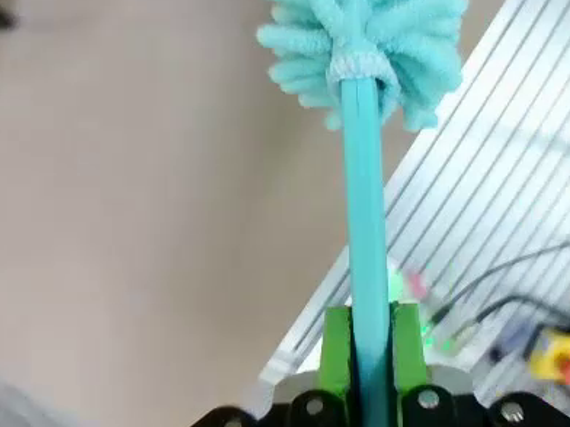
Question: How far does the point at (x=160, y=48) lie from the point of view of this shot? Roughly is fine. Use a full sentence.
Answer: Seen from the camera, the point at (x=160, y=48) lies at a depth of 45cm.

Question: How far is the point at (x=292, y=360) from the point at (x=406, y=163)? Roughly is fine. Use a full sentence.
Answer: Measured in 3D, the distance from the point at (x=292, y=360) to the point at (x=406, y=163) is 31cm.

Question: How long would a straight line from the point at (x=160, y=48) to the point at (x=201, y=400) be? Roughly is fine. Use a full sentence.
Answer: The real-world distance between the point at (x=160, y=48) and the point at (x=201, y=400) is approximately 39cm.

Question: The point at (x=247, y=177) and the point at (x=505, y=143): distance? Roughly is fine. Use a full sentence.
Answer: The straight-line distance between the point at (x=247, y=177) and the point at (x=505, y=143) is 36cm.

Question: Tell me the distance from the viewpoint to the point at (x=422, y=414). Roughly is fine. Use a full sentence.
Answer: The camera is separated from the point at (x=422, y=414) by 10cm.

Question: Range to the point at (x=505, y=143)? Roughly is fine. Use a full sentence.
Answer: The picture puts the point at (x=505, y=143) at a depth of 65cm.

